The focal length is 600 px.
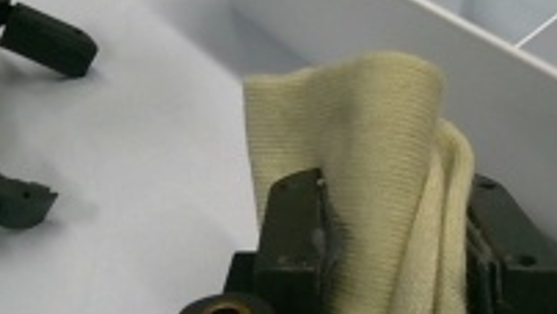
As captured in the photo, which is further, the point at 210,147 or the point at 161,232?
the point at 210,147

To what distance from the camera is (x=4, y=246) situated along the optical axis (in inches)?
9.76

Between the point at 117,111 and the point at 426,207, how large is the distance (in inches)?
8.85

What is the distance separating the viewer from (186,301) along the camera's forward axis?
0.715 ft

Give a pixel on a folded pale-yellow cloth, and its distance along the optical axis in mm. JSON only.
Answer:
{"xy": [381, 268], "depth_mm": 83}

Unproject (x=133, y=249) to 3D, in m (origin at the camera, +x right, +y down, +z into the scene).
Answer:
(-0.055, 0.036, 0.237)

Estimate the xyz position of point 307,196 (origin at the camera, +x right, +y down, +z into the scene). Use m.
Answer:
(0.005, 0.006, 0.094)

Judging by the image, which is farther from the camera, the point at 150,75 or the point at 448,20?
the point at 150,75

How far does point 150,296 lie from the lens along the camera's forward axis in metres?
0.222

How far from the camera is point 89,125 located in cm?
28.4

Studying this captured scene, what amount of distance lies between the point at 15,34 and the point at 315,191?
237 millimetres

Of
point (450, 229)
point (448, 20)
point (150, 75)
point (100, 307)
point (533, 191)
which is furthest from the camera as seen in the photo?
point (150, 75)

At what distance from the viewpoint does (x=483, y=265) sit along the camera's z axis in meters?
0.076

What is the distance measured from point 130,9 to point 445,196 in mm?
281

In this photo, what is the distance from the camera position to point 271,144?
120 millimetres

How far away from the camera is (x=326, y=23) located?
0.233m

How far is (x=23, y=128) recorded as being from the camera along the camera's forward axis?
291 mm

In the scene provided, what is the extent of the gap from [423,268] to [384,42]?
0.452 feet
